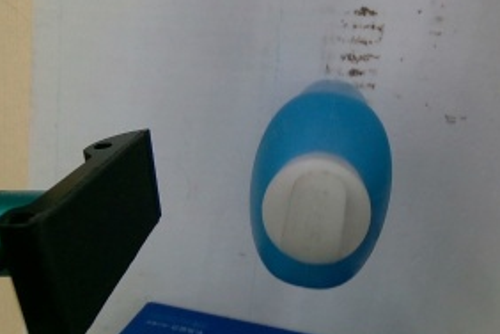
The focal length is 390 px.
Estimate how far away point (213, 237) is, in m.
0.32
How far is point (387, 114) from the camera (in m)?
0.30
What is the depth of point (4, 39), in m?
0.32
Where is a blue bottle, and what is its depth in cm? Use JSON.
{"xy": [321, 167], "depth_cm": 12.2}
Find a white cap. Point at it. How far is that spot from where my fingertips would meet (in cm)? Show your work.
Where the fingertips would meet: pixel (339, 157), depth ≈ 11.2 cm
White cap: pixel (316, 201), depth ≈ 12.3 cm
Ahead = object depth - fingertip depth = 12.3 - 11.2 = 1.1 cm
Right of the fingertips ≈ -0.6 cm
Down from the fingertips ≈ 1.5 cm
Total distance = √(ahead² + right² + down²) = √(1.1² + (-0.6)² + 1.5²) = 2.0 cm
